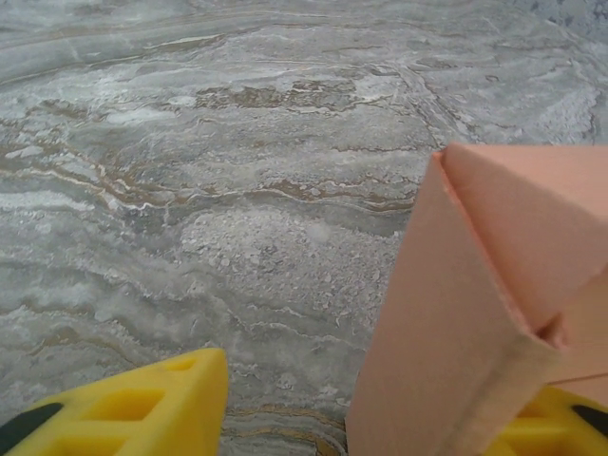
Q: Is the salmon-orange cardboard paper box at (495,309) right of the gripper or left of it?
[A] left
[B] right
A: [B]
